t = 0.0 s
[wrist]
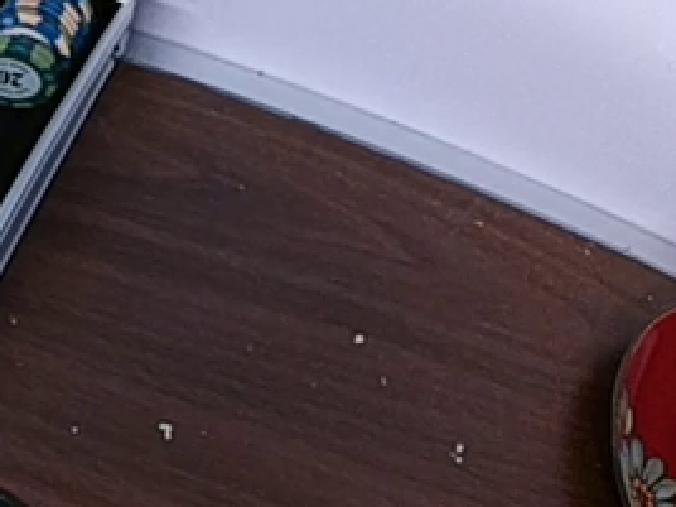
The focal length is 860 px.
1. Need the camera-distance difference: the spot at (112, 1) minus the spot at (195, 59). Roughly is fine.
-60 mm
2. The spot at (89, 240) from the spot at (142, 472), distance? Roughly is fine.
96 mm
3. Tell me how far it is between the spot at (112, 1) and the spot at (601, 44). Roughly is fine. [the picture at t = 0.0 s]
215 mm
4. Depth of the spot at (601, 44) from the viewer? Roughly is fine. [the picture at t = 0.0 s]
368 mm
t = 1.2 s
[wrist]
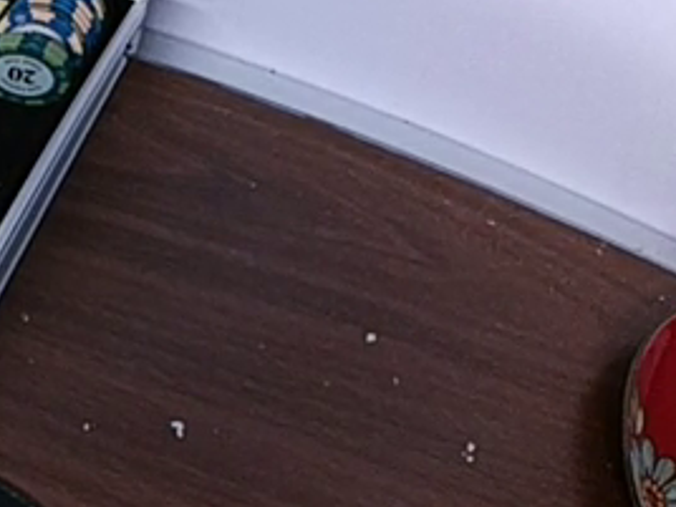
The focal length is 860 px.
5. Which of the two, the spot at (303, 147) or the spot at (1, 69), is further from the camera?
the spot at (303, 147)
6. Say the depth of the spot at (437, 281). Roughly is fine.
362 mm
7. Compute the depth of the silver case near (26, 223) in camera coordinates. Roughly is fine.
295 mm
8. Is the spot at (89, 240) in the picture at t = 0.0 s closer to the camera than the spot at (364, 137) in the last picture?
yes
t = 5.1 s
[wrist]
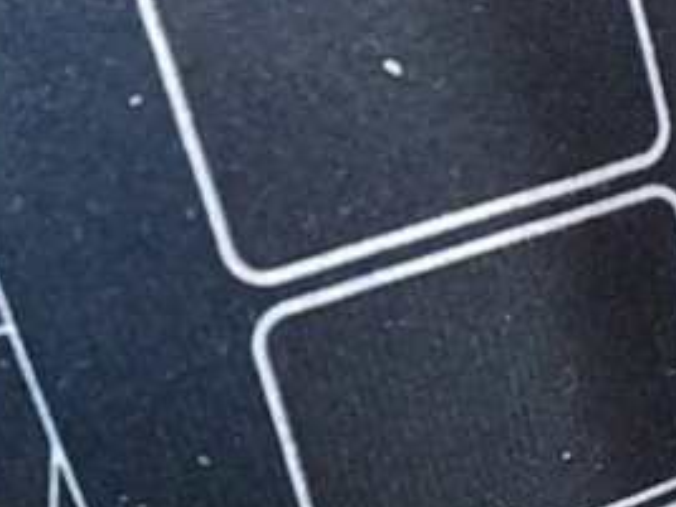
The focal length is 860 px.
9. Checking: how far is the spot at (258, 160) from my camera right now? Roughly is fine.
75 mm
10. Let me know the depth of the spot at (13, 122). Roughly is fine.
70 mm
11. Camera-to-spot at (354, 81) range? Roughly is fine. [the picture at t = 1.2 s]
415 mm
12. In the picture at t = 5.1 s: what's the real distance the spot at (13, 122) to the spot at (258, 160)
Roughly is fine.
22 mm
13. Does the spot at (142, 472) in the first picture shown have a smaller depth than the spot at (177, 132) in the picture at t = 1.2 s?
yes
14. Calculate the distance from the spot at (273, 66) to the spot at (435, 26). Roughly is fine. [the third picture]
15 mm
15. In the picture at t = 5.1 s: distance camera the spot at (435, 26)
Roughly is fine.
75 mm
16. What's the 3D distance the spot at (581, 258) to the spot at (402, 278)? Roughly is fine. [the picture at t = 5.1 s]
18 mm
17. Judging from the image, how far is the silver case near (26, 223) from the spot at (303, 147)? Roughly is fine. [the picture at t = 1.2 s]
133 mm
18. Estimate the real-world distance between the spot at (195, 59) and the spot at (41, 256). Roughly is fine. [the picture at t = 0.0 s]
143 mm
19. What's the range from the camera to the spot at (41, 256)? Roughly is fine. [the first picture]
313 mm
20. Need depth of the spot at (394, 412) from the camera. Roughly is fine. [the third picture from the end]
324 mm
